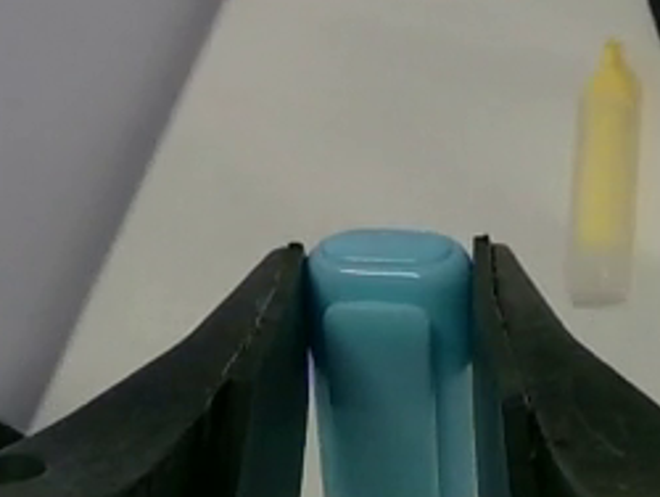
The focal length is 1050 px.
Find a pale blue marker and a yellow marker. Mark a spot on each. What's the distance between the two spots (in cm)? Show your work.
Pale blue marker: pixel (386, 289), depth ~ 13.3 cm
Yellow marker: pixel (611, 114), depth ~ 39.1 cm
Difference across the image ~ 7.8 cm
Depth difference = 39.1 - 13.3 = 25.8 cm
Straight-line distance = sqrt(difference across the image**2 + depth difference**2) = sqrt(7.8**2 + 25.8**2) = 27.0 cm
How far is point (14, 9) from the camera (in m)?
0.586
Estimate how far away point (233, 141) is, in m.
0.575
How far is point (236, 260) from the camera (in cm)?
53.3
